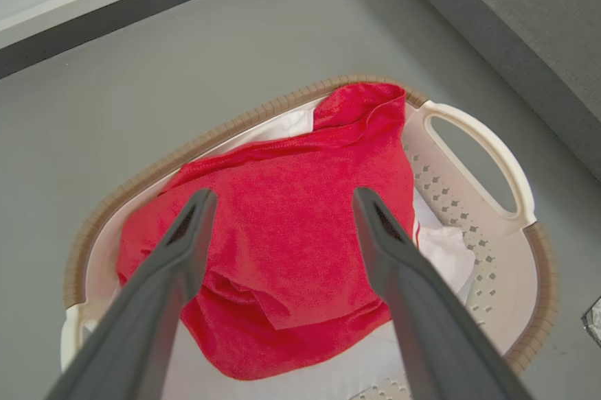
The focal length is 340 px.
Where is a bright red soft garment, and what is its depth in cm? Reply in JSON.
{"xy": [287, 305], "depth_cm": 20.0}
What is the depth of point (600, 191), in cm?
40.9
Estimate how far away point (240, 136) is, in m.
0.257
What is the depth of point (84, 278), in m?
0.210
